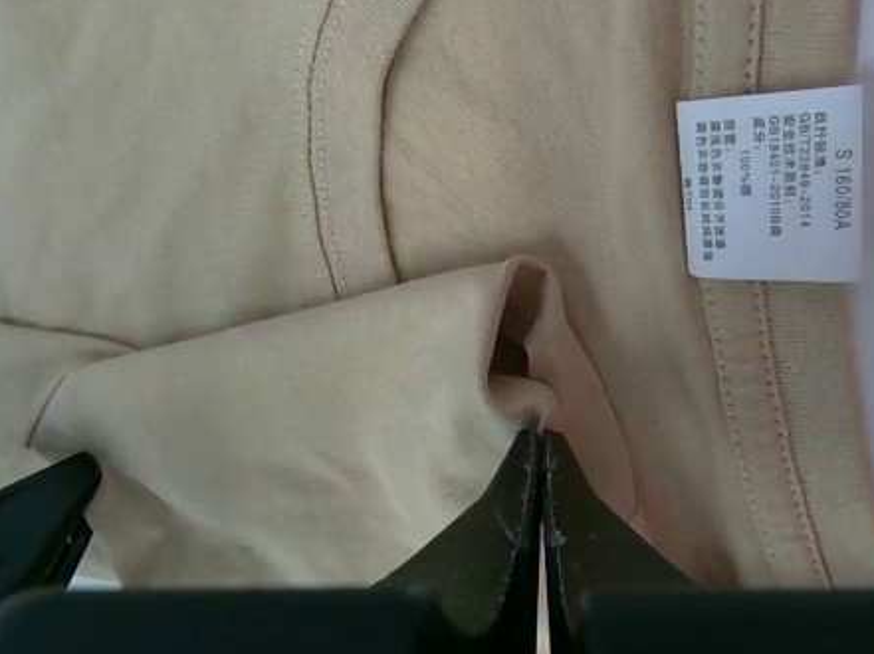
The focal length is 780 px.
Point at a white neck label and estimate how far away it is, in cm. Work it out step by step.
Location: (767, 183)
Edge pixels: (769, 94), (769, 280)
Size in pixels = 280 − 94 = 186 px
True size ≈ 3.0 cm
Depth = focal length × true size / size in pixels = 780 × 3.0 / 186 = 12.6 cm
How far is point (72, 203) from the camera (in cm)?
20.4
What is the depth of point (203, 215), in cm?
18.7
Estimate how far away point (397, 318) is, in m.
0.160
